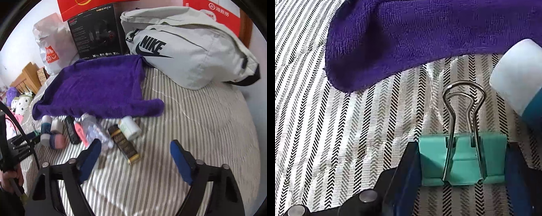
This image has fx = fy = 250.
How far is point <461, 210> from me, looking through this camera?
1) 4.4 inches
2) 8.2 inches
3) 2.4 inches
4) 15.3 inches
1) 4.4 inches
Camera distance of the teal binder clip at <462, 161>?
1) 2.2 inches
2) 4.4 inches
2) 4.4 inches
If you measured from the camera, would point <296, 11> or point <435, 192> be closer?
1) point <296, 11>
2) point <435, 192>
2) point <435, 192>
Could you check which is nearer to the camera, point <320, 68> or point <307, 185>?
1) point <320, 68>
2) point <307, 185>
2) point <307, 185>
Estimate the distance between the camera and point <429, 129>.
1) 10.8 inches
2) 5.3 inches
2) 5.3 inches
